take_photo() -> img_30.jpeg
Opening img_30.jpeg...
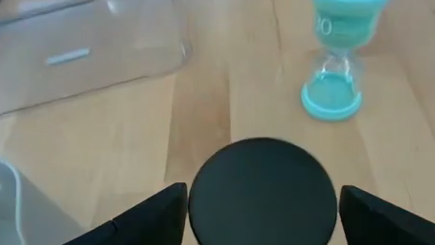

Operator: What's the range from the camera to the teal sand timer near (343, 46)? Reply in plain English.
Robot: In camera coordinates, the teal sand timer near (343, 46) has a depth of 17.6 cm.
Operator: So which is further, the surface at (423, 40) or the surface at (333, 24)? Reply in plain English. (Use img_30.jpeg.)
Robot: From the camera's viewpoint, the farther of the surface at (423, 40) and the surface at (333, 24) is the surface at (423, 40).
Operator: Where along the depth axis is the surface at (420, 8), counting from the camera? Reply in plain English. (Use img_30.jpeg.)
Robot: The distance between the camera and the surface at (420, 8) comes out to 28.1 cm.
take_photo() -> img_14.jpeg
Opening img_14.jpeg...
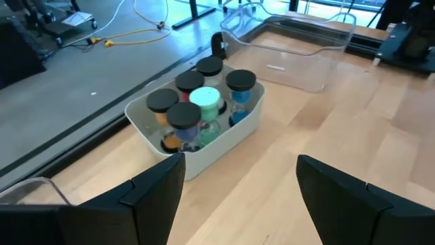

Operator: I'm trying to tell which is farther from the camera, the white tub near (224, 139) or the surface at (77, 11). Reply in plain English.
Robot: Of the white tub near (224, 139) and the surface at (77, 11), the more distant from the viewpoint is the surface at (77, 11).
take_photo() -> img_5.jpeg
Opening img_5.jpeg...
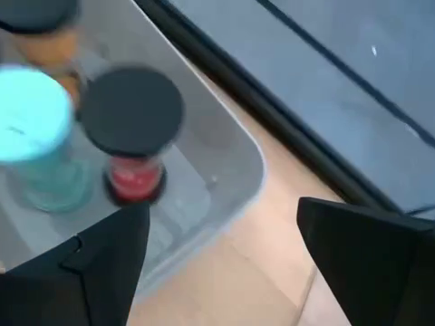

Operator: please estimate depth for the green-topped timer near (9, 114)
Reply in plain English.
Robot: The camera is separated from the green-topped timer near (9, 114) by 11.6 cm.
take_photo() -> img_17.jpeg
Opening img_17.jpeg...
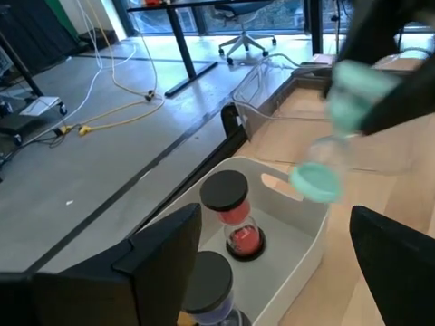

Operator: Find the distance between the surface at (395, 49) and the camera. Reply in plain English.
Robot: The range from the camera to the surface at (395, 49) is 21.5 cm.
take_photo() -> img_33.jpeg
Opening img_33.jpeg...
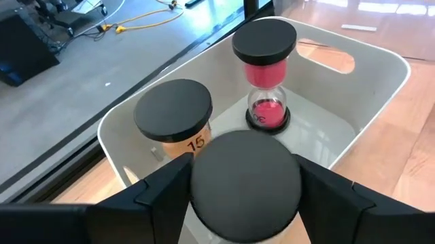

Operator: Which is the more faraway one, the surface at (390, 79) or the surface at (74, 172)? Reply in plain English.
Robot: Between the surface at (390, 79) and the surface at (74, 172), the greater distance from the camera belongs to the surface at (74, 172).
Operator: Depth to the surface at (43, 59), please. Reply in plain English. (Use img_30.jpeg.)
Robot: Relative to the camera, the surface at (43, 59) sits at a depth of 32.7 cm.
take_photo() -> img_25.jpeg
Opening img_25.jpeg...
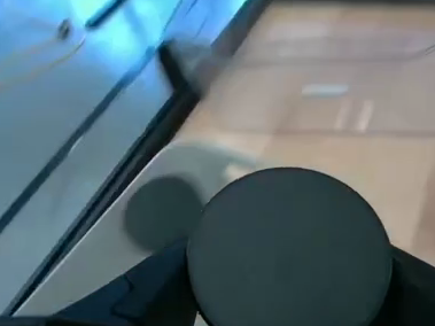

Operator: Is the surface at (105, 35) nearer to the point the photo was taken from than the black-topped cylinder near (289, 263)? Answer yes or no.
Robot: no
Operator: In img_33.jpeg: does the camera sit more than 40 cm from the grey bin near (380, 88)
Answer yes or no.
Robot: no
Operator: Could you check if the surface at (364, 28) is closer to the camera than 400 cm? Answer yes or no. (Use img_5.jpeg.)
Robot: yes
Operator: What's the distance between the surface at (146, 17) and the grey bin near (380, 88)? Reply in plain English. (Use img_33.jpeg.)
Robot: The actual distance between the surface at (146, 17) and the grey bin near (380, 88) is close to 286.0 cm.
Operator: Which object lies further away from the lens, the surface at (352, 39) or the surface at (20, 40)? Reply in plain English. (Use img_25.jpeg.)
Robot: Of the pair the surface at (352, 39) and the surface at (20, 40), the one farther out is the surface at (20, 40).
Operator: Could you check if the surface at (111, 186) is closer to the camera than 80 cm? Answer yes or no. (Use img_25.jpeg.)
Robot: yes
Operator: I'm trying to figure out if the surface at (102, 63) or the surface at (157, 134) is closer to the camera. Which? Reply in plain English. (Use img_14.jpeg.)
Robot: Measured from the camera, the closer of the surface at (102, 63) and the surface at (157, 134) is the surface at (157, 134).
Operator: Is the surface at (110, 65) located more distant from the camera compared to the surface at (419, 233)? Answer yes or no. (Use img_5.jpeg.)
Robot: yes
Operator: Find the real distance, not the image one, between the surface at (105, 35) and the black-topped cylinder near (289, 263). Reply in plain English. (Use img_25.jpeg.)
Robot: The segment joining the surface at (105, 35) and the black-topped cylinder near (289, 263) has a length of 269.9 cm.
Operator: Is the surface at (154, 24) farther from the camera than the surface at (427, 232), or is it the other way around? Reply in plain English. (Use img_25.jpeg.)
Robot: Comparing how far the surface at (154, 24) and the surface at (427, 232) are from the camera, the farther is the surface at (154, 24).
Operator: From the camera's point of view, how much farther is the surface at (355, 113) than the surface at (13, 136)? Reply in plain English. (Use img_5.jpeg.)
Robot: How much farther the surface at (355, 113) is than the surface at (13, 136) from the camera: 137.7 cm.
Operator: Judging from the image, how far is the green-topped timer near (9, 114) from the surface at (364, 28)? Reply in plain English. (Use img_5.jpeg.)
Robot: In the real scene, the green-topped timer near (9, 114) and the surface at (364, 28) are separated by 207.2 cm, point to point.
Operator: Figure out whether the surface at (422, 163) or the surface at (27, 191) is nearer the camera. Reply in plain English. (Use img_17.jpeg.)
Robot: Of the two, the surface at (27, 191) and the surface at (422, 163), the one nearest the camera is the surface at (422, 163).
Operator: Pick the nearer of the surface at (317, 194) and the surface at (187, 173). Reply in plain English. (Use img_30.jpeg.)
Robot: For the surface at (317, 194) versus the surface at (187, 173), closer to the camera is the surface at (317, 194).
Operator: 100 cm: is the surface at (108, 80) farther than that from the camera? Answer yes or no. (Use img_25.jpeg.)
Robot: yes
